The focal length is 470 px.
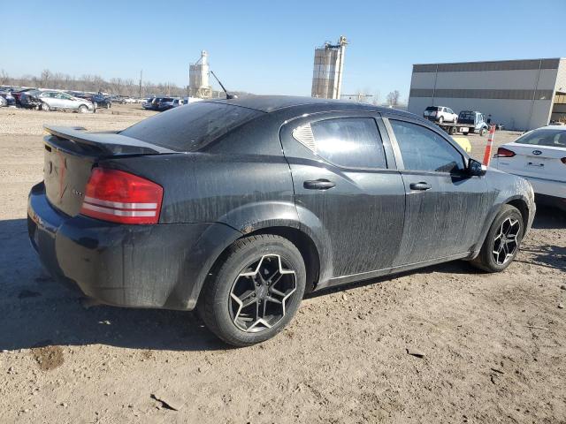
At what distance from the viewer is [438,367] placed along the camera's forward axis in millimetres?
3084

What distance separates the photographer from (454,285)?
453 centimetres

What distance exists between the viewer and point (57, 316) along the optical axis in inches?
131

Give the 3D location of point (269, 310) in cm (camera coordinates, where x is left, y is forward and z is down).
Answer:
(10, 325, 69)

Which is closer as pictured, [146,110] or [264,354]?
[264,354]

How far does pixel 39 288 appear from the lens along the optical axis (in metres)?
3.69

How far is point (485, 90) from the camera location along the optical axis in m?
66.2

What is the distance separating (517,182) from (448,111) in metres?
40.7

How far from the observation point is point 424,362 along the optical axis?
3.14 meters

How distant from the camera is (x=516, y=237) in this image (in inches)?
199

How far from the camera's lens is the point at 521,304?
13.8 feet

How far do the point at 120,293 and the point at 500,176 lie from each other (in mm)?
3871

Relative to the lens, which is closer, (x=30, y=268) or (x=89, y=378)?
(x=89, y=378)

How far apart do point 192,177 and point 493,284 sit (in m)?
3.35

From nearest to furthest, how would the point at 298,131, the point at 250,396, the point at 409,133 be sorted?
the point at 250,396 < the point at 298,131 < the point at 409,133

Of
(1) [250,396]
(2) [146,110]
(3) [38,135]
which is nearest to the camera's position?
(1) [250,396]

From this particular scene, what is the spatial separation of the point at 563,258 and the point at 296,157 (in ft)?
13.7

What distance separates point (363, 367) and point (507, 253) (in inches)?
112

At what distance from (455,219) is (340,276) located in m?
1.36

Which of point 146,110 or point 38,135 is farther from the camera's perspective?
point 146,110

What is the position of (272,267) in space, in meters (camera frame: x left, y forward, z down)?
(0.07, 3.14, 0.37)

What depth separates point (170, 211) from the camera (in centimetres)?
267

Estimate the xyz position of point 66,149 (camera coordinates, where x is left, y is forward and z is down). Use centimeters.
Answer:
(138, 297, -40)
